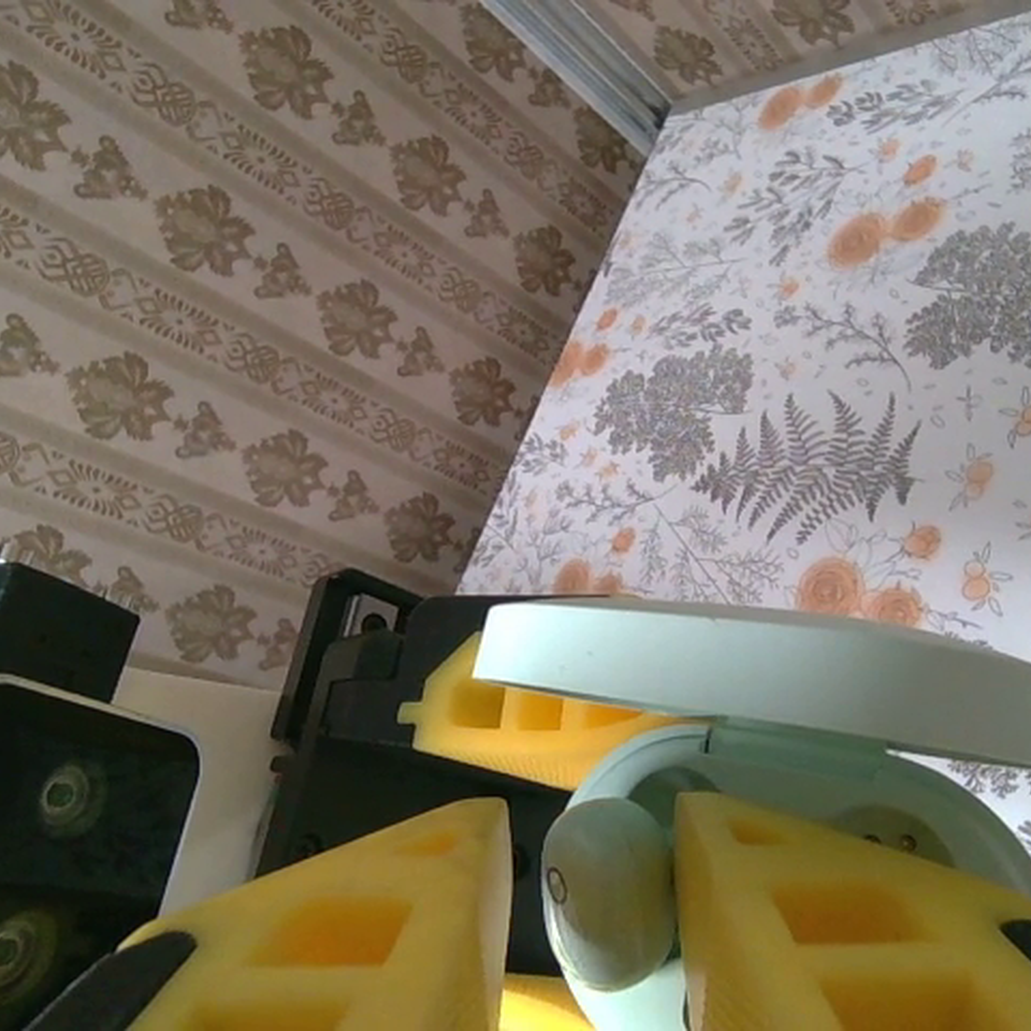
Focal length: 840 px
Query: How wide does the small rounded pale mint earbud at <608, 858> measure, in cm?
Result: roughly 1.3 centimeters
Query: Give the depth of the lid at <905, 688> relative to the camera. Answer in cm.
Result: 6.3 centimeters, roughly.
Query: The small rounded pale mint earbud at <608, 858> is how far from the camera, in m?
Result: It's about 0.083 meters away.
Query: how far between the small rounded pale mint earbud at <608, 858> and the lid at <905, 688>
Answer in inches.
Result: Around 1.4 inches.
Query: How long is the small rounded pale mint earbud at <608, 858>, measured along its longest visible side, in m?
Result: close to 0.019 meters
